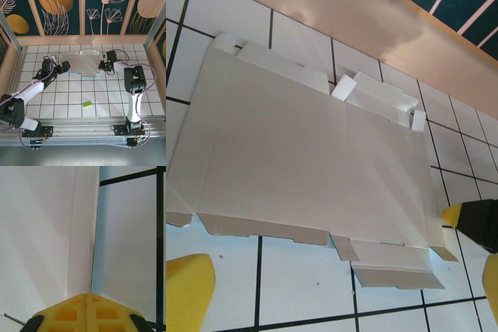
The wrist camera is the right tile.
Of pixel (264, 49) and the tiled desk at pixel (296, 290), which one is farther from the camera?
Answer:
pixel (264, 49)
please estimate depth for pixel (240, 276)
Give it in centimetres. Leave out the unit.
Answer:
23.3
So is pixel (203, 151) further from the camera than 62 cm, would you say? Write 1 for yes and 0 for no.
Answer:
0
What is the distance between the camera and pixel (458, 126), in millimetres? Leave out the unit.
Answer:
554
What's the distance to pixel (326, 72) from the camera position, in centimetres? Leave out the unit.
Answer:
40.3
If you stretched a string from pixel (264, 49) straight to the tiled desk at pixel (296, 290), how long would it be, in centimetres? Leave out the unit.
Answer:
29.0
